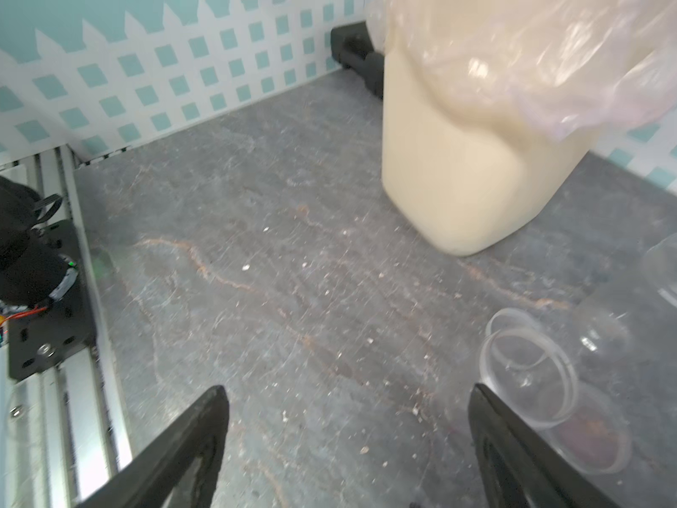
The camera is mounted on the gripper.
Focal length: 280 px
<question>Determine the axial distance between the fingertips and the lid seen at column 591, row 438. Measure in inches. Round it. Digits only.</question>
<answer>4</answer>
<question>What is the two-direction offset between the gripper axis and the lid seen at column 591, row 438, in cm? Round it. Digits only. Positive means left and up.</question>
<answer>(-21, -16)</answer>
